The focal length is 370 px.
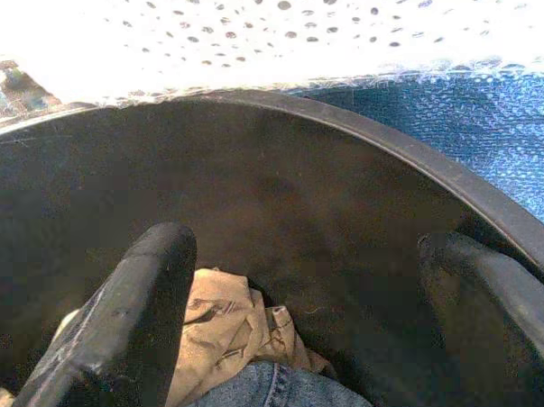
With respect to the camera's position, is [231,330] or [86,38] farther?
[231,330]

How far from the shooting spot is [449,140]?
0.542ft

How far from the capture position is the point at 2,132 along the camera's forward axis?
17.7 centimetres

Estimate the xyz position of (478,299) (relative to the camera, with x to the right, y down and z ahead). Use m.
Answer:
(0.042, 0.020, 0.074)

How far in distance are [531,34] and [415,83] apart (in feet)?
0.122

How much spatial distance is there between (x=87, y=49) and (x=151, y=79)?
0.086ft

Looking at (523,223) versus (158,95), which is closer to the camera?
(523,223)

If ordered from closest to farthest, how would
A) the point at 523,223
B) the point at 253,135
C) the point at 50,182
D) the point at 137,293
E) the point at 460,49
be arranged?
the point at 137,293 < the point at 523,223 < the point at 460,49 < the point at 253,135 < the point at 50,182

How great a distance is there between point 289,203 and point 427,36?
0.093 metres

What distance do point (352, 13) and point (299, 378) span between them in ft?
0.622

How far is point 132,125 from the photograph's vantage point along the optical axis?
0.185 meters

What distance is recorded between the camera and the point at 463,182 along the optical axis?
10.2 centimetres

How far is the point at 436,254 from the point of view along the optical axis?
3.76 inches

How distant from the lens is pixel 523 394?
60 mm

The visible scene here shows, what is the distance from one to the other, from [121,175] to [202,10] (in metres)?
0.115

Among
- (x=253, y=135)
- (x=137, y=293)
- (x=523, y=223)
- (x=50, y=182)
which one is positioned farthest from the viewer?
(x=50, y=182)

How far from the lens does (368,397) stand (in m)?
0.227

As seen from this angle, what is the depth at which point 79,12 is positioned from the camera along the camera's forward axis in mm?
133

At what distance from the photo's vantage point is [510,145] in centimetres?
16.2

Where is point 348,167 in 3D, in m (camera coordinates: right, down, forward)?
(0.029, -0.014, 0.138)

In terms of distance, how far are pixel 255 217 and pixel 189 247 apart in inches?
4.63

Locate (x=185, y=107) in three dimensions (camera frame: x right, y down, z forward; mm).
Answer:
(-39, -43, 166)

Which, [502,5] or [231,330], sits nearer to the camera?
[502,5]
